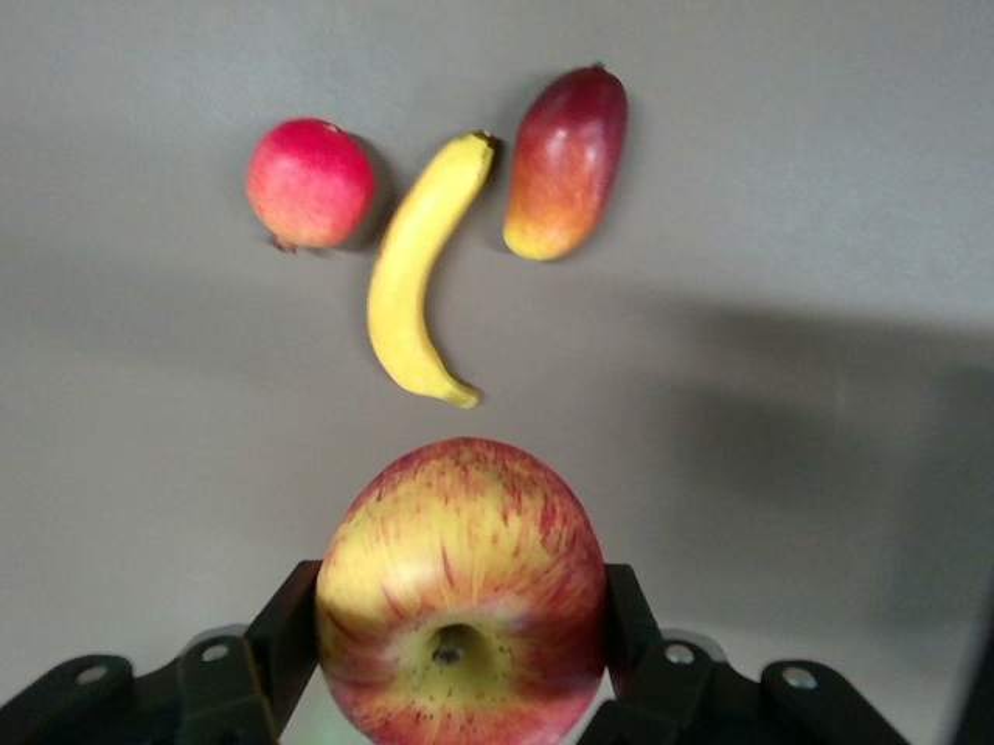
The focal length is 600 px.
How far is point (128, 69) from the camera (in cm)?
40.7
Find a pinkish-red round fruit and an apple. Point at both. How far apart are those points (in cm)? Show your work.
Pinkish-red round fruit: at (308, 179), depth ≈ 35.8 cm
Apple: at (460, 590), depth ≈ 12.9 cm
Offset in the image plane ≈ 19.7 cm
Depth offset = 35.8 - 12.9 = 22.9 cm
Total distance = √(offset in the image plane² + depth offset²) = √(19.7² + 22.9²) = 30.2 cm
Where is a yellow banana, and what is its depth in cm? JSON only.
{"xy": [446, 187], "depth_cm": 38.7}
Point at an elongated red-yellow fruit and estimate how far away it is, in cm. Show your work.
Location: (570, 132)
Edges: (540, 259), (588, 66)
Span in pixels = √((588 - 540)² + (259 - 66)²) = 199 px
Physical span ≈ 11.8 cm
Distance from the camera = focal length × physical span / span in pixels = 600 × 11.8 / 199 = 35.6 cm
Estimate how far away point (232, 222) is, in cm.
43.5
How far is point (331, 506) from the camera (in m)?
0.502
